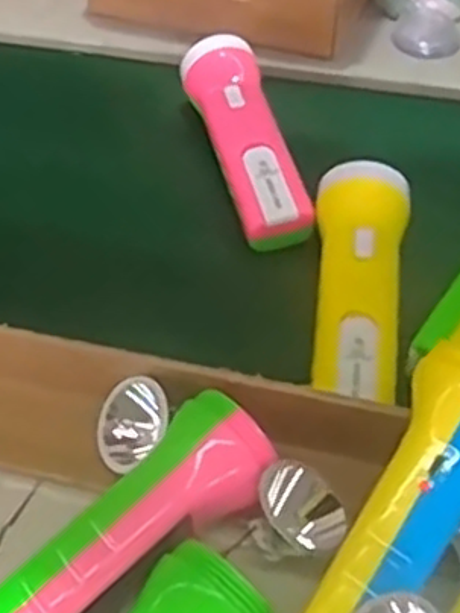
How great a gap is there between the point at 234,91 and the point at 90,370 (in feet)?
0.74

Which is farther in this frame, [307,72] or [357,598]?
[307,72]

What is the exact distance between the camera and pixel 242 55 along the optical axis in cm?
59.2

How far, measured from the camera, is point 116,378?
1.442 feet

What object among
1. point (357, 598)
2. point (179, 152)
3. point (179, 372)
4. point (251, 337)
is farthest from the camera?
point (179, 152)

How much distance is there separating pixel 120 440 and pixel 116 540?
0.203 feet

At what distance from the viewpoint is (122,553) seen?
37.1 centimetres

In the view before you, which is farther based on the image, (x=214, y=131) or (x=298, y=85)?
(x=298, y=85)

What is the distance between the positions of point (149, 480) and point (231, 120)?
266 mm

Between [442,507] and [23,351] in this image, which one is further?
[23,351]

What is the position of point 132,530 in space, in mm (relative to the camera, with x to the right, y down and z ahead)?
(-40, 91, 374)

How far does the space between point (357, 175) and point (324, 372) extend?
0.13m

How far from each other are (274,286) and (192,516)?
7.45 inches

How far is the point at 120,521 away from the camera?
1.228ft

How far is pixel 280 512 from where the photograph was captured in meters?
0.40

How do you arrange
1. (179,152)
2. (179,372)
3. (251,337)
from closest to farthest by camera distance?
(179,372), (251,337), (179,152)

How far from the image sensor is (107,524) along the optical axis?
1.226ft

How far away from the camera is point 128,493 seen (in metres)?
0.38

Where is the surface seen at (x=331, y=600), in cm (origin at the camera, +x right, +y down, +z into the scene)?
(3.7, 10.9, 35.2)

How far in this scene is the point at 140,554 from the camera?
373 millimetres

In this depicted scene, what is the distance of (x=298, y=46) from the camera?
64.7cm

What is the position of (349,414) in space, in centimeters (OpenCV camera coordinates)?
(5.3, 4.8, 41.4)

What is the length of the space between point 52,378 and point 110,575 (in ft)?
0.38
